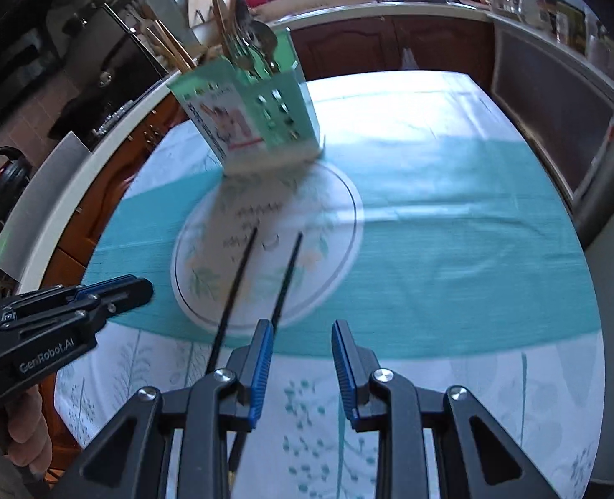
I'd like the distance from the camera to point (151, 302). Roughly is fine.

I'd estimate 0.23 metres.

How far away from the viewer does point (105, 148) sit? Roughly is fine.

0.41 metres or so.

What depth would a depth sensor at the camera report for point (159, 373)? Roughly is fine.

Estimated at 0.18 metres.

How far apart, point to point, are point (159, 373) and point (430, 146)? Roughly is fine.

Around 0.35 metres, point to point.

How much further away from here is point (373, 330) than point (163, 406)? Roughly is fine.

Something like 0.10 metres.

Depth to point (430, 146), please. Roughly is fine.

About 0.24 metres from the camera.

